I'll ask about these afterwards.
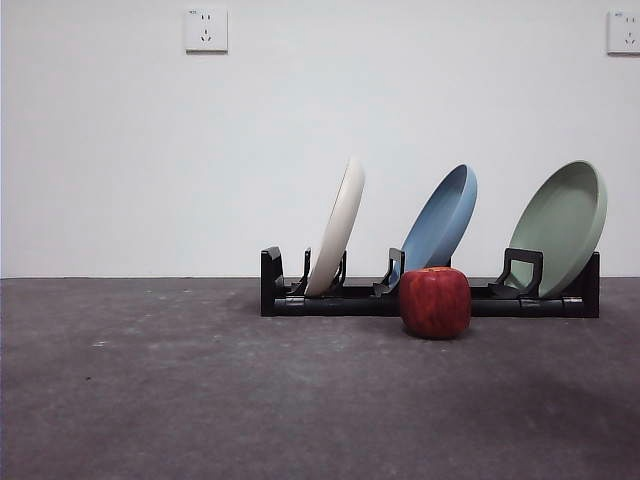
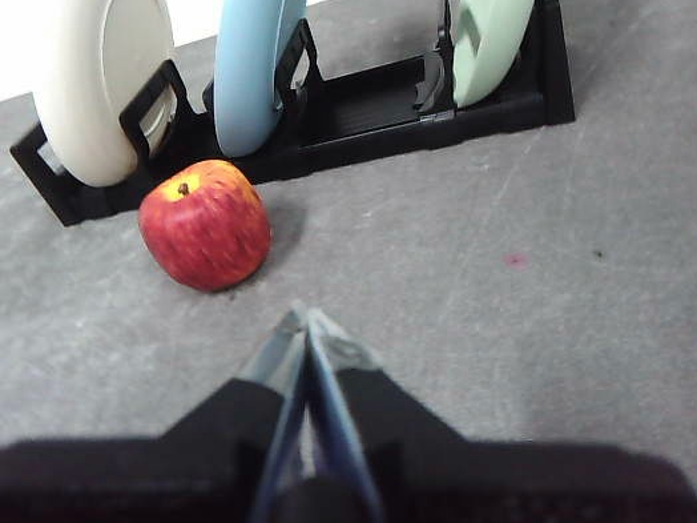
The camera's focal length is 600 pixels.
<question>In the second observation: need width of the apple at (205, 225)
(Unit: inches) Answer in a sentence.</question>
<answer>The breadth of the apple at (205, 225) is about 2.7 inches.</answer>
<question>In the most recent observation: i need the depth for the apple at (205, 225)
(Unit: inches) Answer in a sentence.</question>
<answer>The apple at (205, 225) lies at roughly 12.7 inches from the camera.</answer>
